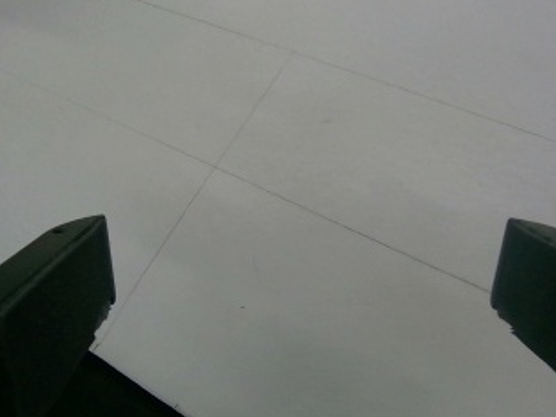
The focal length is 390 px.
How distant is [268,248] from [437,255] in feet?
0.264

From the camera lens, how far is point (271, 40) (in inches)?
9.74

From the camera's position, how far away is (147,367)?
0.564 feet

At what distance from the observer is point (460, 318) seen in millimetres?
173

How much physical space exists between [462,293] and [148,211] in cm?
15.9

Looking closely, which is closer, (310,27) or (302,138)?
(302,138)

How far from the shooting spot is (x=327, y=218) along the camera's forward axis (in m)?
0.196

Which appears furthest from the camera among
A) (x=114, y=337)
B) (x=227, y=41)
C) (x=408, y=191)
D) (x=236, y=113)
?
(x=227, y=41)

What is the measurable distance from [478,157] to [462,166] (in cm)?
1.0

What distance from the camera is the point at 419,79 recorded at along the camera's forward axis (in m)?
0.228

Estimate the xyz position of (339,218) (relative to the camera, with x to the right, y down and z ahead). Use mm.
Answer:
(31, 5, 196)

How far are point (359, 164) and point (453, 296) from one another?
79 mm

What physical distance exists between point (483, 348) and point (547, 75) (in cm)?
16.0

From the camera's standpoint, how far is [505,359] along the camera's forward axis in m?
0.165

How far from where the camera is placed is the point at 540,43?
0.233 m

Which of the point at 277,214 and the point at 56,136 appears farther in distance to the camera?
the point at 56,136

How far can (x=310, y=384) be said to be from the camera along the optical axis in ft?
0.543

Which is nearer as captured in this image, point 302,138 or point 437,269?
point 437,269

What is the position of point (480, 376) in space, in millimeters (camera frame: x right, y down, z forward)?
(84, 70, 163)

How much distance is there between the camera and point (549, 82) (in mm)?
222

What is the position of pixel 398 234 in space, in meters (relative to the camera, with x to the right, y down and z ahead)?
(0.058, 0.013, 0.190)

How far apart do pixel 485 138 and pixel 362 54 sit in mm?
87

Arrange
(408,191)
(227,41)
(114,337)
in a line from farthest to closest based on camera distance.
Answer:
(227,41) → (408,191) → (114,337)
